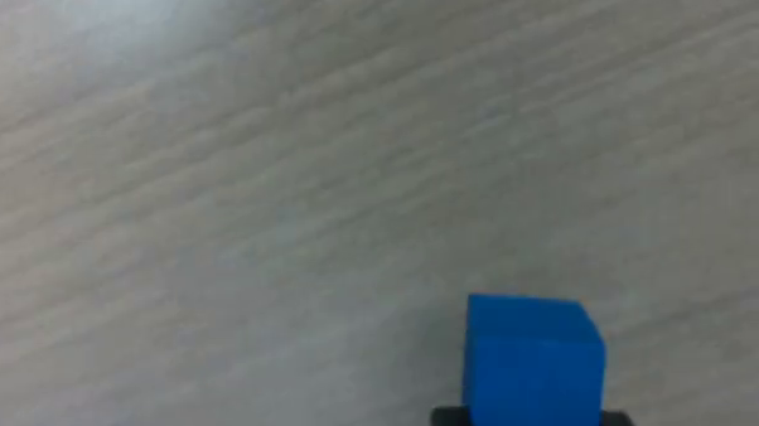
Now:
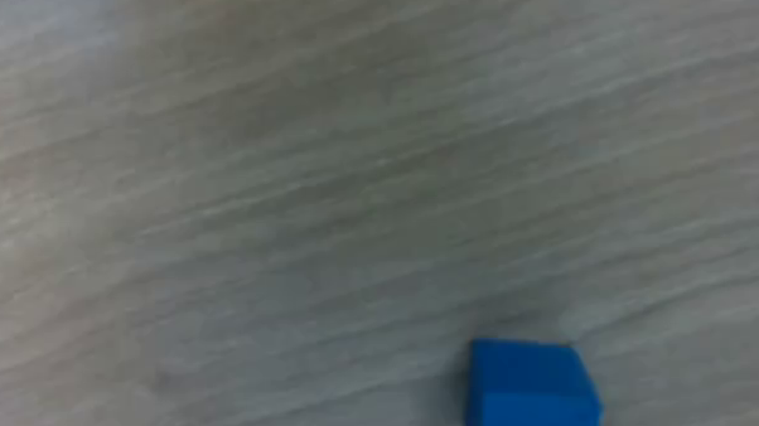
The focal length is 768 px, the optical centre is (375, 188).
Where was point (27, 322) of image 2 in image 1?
out of view
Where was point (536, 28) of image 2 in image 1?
out of view
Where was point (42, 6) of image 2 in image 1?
out of view
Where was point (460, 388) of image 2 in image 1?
out of view
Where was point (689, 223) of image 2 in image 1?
out of view
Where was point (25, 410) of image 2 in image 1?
out of view
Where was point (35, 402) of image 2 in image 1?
out of view
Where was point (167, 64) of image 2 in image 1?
out of view
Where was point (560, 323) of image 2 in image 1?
out of view
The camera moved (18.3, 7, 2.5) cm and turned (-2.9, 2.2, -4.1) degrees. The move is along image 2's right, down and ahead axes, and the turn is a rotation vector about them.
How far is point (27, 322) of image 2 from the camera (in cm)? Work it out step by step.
Same point in image 1: out of view, so can't triangulate
Estimated depth ≈ 19.2 cm
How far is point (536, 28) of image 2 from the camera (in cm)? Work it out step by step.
Same point in image 1: out of view, so can't triangulate
Estimated depth ≈ 17.2 cm
